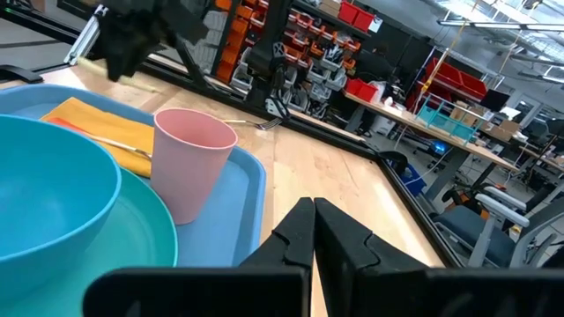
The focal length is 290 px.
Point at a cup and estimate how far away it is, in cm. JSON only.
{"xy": [195, 165], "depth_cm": 26.0}
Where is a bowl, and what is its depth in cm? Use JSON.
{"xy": [59, 170], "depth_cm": 24.9}
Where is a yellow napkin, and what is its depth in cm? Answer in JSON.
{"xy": [104, 124], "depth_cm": 39.6}
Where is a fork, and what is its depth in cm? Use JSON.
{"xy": [267, 126], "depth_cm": 67.5}
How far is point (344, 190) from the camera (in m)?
0.560
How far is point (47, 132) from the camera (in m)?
0.234
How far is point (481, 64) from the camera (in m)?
4.322
